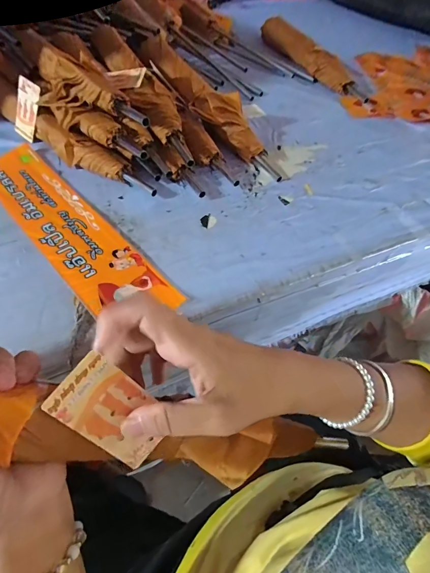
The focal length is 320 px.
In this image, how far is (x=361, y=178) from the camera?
458 mm

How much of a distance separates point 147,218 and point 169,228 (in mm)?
31

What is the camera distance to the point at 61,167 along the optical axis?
429mm

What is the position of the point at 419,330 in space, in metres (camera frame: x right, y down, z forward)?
(0.422, 0.091, 0.666)

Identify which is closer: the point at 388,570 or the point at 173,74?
the point at 388,570

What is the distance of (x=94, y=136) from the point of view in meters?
0.395

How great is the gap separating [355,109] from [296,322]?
423 millimetres

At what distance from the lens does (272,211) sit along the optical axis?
1.321ft

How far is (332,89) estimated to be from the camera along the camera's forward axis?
0.595 m

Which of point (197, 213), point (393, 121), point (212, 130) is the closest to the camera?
point (197, 213)

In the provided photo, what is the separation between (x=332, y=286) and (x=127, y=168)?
11.59 inches

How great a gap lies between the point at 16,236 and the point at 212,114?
30.0 centimetres

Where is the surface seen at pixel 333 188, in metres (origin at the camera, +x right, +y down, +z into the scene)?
(0.161, -0.133, 0.438)

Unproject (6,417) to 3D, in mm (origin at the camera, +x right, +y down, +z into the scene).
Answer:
(-105, 66, 163)

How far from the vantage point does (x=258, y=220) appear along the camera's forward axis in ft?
1.282

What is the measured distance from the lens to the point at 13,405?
0.167 metres

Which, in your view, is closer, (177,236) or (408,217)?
(177,236)

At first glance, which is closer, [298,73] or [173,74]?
[173,74]

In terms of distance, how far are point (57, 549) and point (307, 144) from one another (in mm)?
540

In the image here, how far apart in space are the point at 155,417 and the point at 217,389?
39 mm

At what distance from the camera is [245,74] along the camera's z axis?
1.978 ft

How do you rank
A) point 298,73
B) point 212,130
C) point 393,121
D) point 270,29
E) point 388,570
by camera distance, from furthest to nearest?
1. point 270,29
2. point 298,73
3. point 393,121
4. point 212,130
5. point 388,570

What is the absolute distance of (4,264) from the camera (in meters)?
0.330
